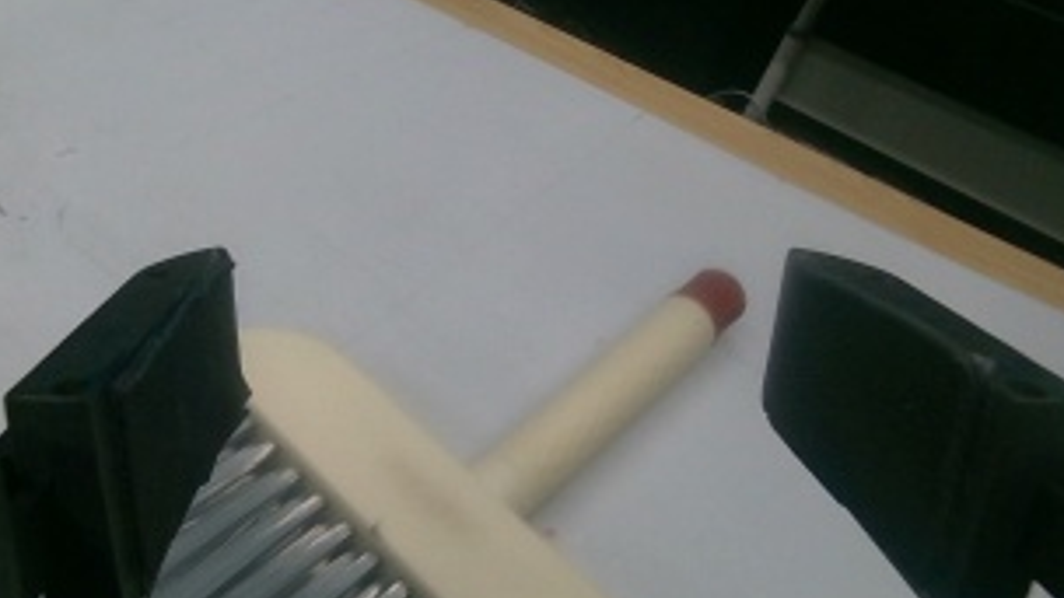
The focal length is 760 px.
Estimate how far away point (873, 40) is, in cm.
143.9
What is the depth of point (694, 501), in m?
0.23
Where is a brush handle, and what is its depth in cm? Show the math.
Pixel: (628, 379)
Opposite edges: (593, 365), (637, 415)
Size in pixels = √((637 - 593)² + (415 - 365)²) = 67 px
Real size ≈ 2.1 cm
Distance = focal length × real size / size in pixels = 760 × 2.1 / 67 = 23.8 cm
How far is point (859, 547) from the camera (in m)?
0.22
